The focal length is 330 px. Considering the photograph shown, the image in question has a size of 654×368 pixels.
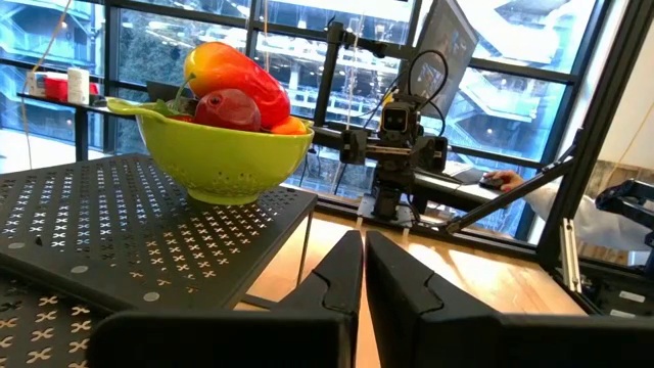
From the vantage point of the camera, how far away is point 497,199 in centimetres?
72.0

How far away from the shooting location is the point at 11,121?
12.598ft

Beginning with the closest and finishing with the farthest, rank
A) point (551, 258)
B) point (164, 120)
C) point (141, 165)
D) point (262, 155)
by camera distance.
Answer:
point (164, 120)
point (262, 155)
point (141, 165)
point (551, 258)

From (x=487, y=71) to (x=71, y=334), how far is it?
3.594 metres

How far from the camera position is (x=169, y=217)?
243mm

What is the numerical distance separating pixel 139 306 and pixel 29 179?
0.206m

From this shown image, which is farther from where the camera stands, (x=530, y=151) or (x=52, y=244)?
(x=530, y=151)

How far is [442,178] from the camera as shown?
1116mm

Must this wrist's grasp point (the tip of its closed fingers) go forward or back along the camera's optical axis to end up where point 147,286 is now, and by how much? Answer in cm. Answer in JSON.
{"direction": "forward", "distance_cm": 3.9}

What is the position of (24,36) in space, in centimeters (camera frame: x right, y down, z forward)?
(-339.6, -167.9, 364.5)

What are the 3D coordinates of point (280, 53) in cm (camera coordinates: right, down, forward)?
(-51.5, -139.6, 344.0)

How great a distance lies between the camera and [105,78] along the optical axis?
12.193 ft

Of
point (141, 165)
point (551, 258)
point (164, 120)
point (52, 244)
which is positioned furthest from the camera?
point (551, 258)

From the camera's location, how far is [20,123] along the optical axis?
3.816 metres

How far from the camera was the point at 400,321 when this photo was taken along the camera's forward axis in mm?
67

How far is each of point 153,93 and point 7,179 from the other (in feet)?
7.889

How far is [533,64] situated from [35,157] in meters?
4.769

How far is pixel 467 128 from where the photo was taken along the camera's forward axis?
129.07 inches

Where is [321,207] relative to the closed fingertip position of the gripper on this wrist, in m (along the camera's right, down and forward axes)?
(-0.030, 0.027, 0.678)

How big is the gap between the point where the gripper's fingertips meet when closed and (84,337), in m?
0.106

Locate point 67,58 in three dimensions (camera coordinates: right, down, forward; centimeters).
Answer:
(-294.7, -144.8, 368.0)

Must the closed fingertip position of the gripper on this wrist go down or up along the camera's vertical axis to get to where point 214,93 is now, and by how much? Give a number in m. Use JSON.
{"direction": "up", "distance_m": 0.086}

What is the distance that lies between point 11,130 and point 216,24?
272.4 cm

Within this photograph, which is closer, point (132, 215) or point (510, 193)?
point (132, 215)

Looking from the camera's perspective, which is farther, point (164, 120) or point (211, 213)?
point (211, 213)

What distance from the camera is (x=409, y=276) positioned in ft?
0.237

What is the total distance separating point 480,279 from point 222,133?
1.792 feet
